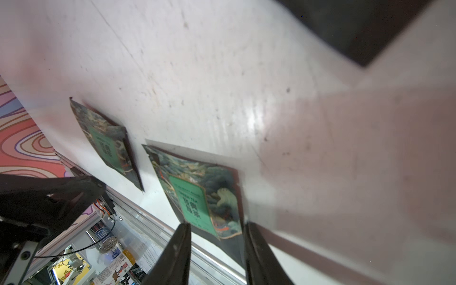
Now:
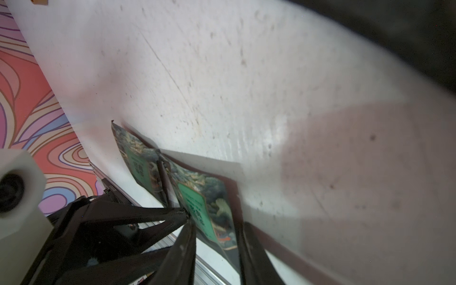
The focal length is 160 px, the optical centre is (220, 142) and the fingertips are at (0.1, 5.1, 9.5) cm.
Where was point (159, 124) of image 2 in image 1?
[119, 98]
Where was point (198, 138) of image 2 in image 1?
[157, 109]
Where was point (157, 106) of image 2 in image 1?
[114, 79]
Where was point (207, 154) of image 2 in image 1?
[167, 125]
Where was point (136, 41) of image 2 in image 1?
[82, 4]
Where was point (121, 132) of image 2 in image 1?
[81, 110]
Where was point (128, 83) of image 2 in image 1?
[81, 55]
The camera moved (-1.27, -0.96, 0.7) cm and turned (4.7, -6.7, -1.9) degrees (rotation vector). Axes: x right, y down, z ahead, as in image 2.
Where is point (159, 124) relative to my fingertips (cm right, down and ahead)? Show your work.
In image 1: (119, 98)
Lens distortion: small
Corrected for the turn = (119, 98) rotated by (-4.7, 6.7, 1.9) degrees = (146, 111)
Parallax in x = 146 - 159 = -13 px
Pixels from centre = 146 - 220 = -74 px
Depth = (focal length · move right - pixels from centre · move ahead) / parallax = (160 · (-1.27) - (-74) · 0.7) / (-13) = (-203.2 - (-51.8)) / (-13) = -151.4 / (-13) = 11.6 cm
Right of the camera = (x - centre x) · depth / focal length = (159 - 220) · 11.6 / 160 = -4.4 cm
Down from the camera = (y - centre y) · depth / focal length = (124 - 142) · 11.6 / 160 = -1.3 cm
From the fingertips = (right, down, depth) - fingertips = (-4.4, -1.3, 11.6) - (0.1, 5.1, 9.5) = (-4.5, -6.4, 2.1) cm
Between the fingers? no
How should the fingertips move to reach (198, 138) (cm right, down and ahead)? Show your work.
In image 1: (157, 109)
Lens distortion: small
Corrected for the turn = (157, 109) rotated by (-4.7, 6.7, 1.9) degrees = (179, 122)
Parallax in x = 179 - 198 = -19 px
Pixels from centre = 179 - 220 = -41 px
Depth = (focal length · move right - pixels from centre · move ahead) / parallax = (160 · (-1.27) - (-41) · 0.7) / (-19) = (-203.2 - (-28.7)) / (-19) = -174.5 / (-19) = 9.2 cm
Right of the camera = (x - centre x) · depth / focal length = (198 - 220) · 9.2 / 160 = -1.3 cm
Down from the camera = (y - centre y) · depth / focal length = (138 - 142) · 9.2 / 160 = -0.2 cm
From the fingertips = (right, down, depth) - fingertips = (-1.3, -0.2, 9.2) - (0.1, 5.1, 9.5) = (-1.4, -5.3, -0.3) cm
Between the fingers? no
